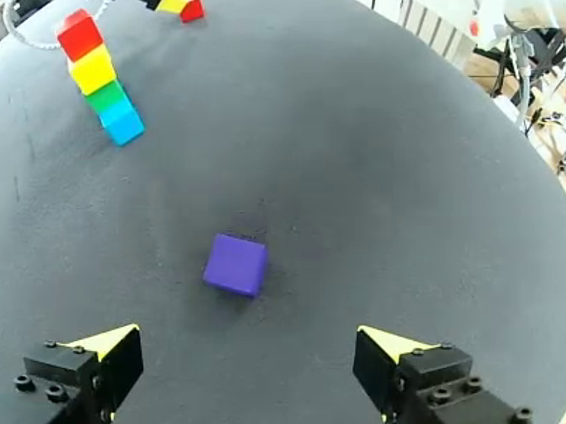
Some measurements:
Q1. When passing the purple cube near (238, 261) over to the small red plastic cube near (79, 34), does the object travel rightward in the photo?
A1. no

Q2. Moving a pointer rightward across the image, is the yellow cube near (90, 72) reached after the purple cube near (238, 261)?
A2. no

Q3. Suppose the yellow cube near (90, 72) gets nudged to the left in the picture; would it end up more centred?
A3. no

